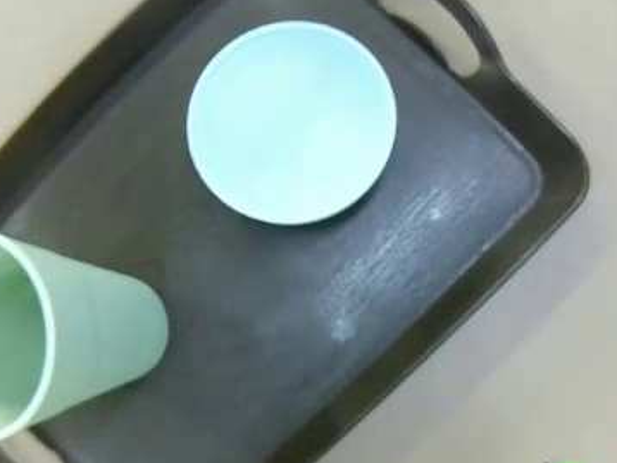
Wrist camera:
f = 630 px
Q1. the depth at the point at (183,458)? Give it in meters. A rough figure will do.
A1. 0.37m

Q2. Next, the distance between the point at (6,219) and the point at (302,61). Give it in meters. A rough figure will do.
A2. 0.24m

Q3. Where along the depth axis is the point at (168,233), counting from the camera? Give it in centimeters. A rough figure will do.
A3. 39cm

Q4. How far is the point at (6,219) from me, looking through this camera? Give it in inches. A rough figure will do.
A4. 16in

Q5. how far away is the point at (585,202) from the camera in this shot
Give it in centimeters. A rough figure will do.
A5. 37cm

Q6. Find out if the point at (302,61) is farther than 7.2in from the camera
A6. yes

